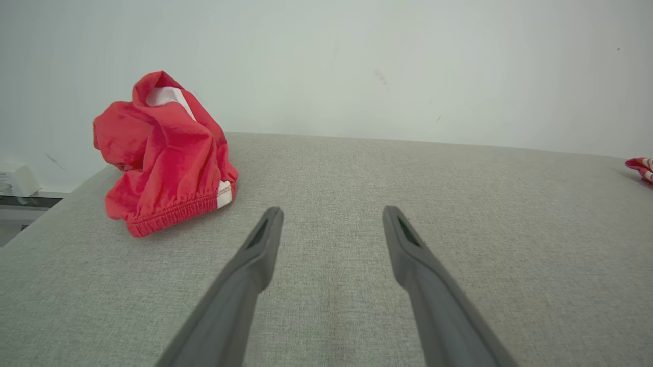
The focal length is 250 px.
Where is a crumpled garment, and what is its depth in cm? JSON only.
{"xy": [163, 158], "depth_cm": 23.3}
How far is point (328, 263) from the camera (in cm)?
21.0
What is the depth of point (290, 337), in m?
0.164
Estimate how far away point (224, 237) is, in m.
0.229
